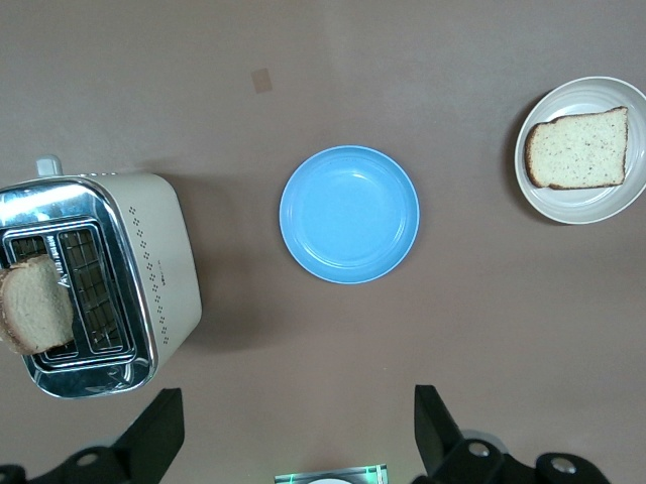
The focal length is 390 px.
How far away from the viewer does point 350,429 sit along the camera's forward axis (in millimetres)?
657

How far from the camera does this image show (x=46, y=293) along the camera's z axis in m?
0.418

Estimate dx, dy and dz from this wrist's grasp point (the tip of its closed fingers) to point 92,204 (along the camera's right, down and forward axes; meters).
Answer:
(-0.229, -0.105, 0.234)

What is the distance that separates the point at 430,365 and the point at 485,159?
0.331m

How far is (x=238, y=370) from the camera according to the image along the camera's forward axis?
0.637m

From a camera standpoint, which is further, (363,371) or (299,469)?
(299,469)

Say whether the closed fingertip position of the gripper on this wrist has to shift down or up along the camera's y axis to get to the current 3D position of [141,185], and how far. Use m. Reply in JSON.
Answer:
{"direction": "up", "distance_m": 0.139}

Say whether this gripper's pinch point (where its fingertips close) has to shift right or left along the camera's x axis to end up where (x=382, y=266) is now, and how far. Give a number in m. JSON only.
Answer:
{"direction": "right", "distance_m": 0.093}

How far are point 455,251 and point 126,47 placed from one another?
554mm

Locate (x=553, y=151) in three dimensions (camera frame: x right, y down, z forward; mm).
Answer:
(317, -132, 540)

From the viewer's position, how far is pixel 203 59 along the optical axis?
539 millimetres

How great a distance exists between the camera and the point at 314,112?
55.2cm

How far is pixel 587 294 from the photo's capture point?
602 mm

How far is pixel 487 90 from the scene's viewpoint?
543 millimetres

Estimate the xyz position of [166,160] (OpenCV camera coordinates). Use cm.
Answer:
(-23.4, -12.5, 56.9)

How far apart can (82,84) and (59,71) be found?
0.115ft

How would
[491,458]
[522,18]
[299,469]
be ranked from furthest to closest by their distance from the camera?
[299,469] → [522,18] → [491,458]

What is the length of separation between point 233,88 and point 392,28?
232mm

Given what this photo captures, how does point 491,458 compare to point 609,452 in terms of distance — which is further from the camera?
point 609,452

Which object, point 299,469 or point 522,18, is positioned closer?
point 522,18

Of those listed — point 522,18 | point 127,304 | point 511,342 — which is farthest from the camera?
point 511,342

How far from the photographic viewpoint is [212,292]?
1.998 feet

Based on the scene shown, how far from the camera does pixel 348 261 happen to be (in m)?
0.587

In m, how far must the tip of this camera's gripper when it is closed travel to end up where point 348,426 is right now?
0.550

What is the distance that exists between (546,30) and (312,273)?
0.465 meters

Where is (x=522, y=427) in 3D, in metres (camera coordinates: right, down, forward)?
(0.330, 0.304, 0.652)

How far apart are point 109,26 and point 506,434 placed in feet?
2.863
